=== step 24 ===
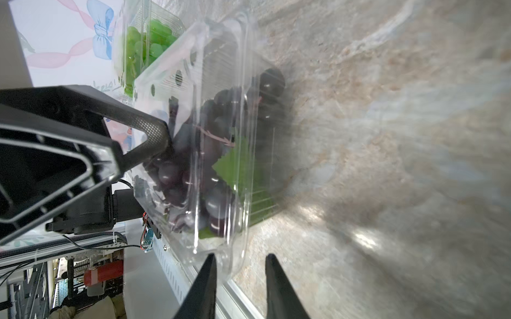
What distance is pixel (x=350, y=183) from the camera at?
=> roughly 13.3 cm
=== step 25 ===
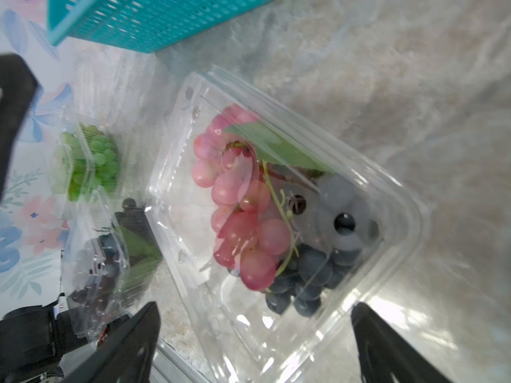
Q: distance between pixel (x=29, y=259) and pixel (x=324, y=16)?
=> roughly 83.5 cm
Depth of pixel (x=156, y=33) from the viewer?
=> roughly 27.3 cm
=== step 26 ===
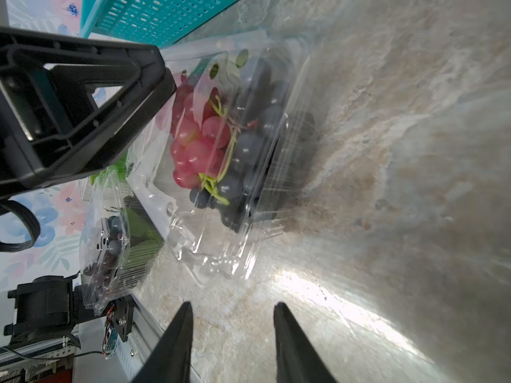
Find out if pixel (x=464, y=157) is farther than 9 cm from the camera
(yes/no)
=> yes
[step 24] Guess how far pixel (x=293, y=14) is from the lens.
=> roughly 16.4 cm
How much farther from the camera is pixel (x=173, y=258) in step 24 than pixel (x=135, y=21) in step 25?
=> 10.5 cm
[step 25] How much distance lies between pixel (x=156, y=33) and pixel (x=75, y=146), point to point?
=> roughly 25.0 cm
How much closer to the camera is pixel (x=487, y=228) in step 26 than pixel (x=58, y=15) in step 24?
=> 34.7 cm
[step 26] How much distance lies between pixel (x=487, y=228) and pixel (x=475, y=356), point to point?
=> roughly 6.3 cm
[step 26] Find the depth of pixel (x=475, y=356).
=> roughly 12.3 cm
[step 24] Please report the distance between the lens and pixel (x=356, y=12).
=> roughly 12.9 cm
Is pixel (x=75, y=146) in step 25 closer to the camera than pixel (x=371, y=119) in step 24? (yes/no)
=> no
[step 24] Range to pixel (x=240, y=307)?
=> roughly 22.2 cm
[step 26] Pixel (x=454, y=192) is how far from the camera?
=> roughly 13.2 cm
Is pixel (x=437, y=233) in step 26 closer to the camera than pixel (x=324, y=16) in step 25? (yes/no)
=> yes
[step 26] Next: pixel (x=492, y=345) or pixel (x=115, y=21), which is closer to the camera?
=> pixel (x=492, y=345)
